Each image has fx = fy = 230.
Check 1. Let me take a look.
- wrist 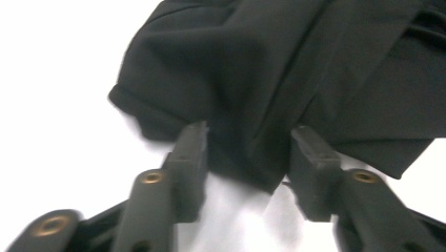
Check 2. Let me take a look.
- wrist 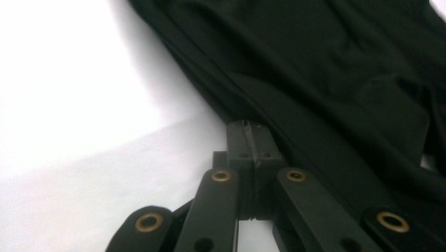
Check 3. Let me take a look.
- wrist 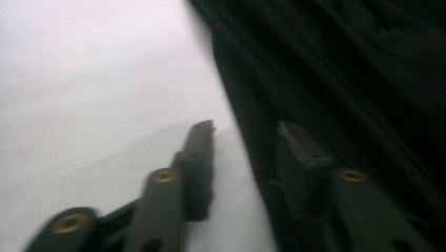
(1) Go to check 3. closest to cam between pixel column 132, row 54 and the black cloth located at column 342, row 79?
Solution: Pixel column 132, row 54 is closer.
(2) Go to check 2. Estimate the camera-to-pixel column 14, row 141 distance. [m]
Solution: Approximately 0.096 meters.
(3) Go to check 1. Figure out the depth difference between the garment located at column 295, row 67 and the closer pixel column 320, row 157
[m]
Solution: Depth difference is 0.022 meters.
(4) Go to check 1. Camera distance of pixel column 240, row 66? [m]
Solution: That's 0.096 meters.
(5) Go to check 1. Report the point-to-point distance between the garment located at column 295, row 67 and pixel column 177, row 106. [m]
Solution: About 0.056 meters apart.
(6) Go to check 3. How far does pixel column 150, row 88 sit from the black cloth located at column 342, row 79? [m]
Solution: Estimated: 0.125 meters.
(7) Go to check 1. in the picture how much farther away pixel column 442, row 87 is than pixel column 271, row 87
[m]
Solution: Around 0.055 meters deeper.
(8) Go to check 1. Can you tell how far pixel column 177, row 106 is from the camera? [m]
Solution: Somewhere near 0.110 meters.
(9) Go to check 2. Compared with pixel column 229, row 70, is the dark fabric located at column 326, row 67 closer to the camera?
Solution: No
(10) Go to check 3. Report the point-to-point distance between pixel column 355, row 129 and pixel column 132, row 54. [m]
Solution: Estimated: 0.133 meters.
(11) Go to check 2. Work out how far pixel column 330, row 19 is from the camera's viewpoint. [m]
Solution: Roughly 0.197 meters.
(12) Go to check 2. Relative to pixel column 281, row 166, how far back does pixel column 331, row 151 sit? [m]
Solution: Estimated 0.044 meters.
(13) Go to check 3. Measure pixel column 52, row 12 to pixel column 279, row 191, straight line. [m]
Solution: About 0.158 meters.
